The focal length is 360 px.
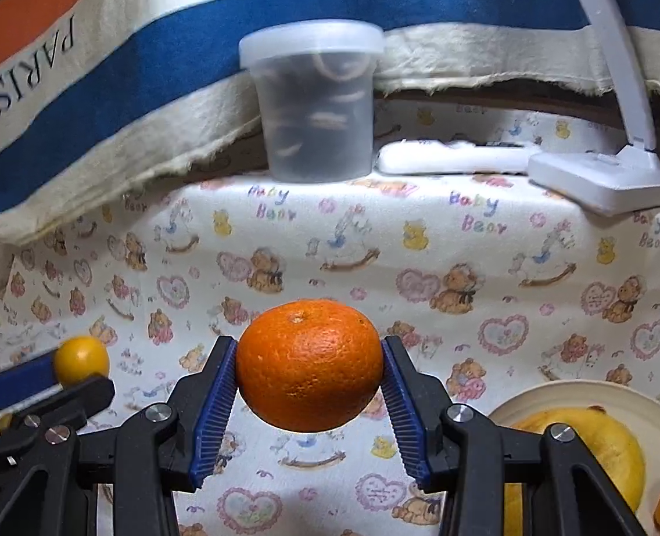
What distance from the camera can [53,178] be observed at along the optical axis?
0.234m

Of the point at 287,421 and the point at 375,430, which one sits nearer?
the point at 287,421

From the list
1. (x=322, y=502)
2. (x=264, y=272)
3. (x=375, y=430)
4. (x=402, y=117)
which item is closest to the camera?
(x=322, y=502)

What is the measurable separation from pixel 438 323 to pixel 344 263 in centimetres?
7.7

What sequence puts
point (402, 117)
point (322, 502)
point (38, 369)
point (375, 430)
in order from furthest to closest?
1. point (402, 117)
2. point (375, 430)
3. point (322, 502)
4. point (38, 369)

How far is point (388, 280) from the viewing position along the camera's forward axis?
0.230 metres

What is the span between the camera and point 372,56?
8.13 inches

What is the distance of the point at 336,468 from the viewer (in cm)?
19.3

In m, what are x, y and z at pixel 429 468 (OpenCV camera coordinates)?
(0.022, 0.045, 0.068)

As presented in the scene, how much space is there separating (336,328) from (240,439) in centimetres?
15.6

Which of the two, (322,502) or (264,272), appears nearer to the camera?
(322,502)

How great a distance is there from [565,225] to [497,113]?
5.45 inches

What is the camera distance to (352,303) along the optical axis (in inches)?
9.67

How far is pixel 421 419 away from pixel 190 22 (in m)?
0.263

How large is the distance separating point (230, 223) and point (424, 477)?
21.2 cm

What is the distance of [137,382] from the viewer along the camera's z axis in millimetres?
256

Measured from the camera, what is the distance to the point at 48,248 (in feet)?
1.064

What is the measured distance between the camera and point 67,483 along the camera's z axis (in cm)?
4.8

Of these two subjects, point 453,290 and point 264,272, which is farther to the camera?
point 264,272

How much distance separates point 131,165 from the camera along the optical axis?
8.85 inches

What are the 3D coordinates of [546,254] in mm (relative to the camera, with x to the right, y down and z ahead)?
(136, -7, 194)

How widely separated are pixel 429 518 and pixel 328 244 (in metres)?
0.179

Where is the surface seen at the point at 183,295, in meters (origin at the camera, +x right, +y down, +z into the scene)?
(-0.126, 0.025, 0.289)
